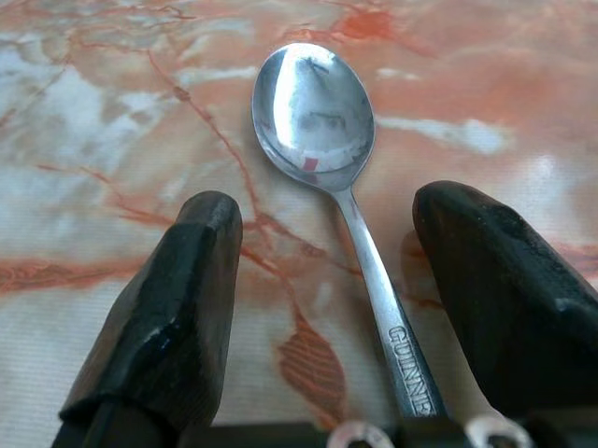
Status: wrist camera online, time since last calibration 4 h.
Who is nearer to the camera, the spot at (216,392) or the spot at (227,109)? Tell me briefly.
The spot at (216,392), by the look of it.
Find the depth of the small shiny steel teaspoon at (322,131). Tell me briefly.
Roughly 0.119 m.
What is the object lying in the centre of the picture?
The object in the centre is a metal spoon.
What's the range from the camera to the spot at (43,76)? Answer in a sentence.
The depth is 0.187 m.
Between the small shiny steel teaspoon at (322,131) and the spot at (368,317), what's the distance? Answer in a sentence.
My estimate is 0.059 m.
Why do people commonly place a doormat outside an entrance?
People place a doormat there so that dirt and moisture can be wiped from shoes before entering.
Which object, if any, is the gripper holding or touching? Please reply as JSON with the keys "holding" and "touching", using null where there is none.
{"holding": null, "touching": null}
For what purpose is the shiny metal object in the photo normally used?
It is normally used for stirring, scooping or eating food.
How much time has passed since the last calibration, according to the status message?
4 hours
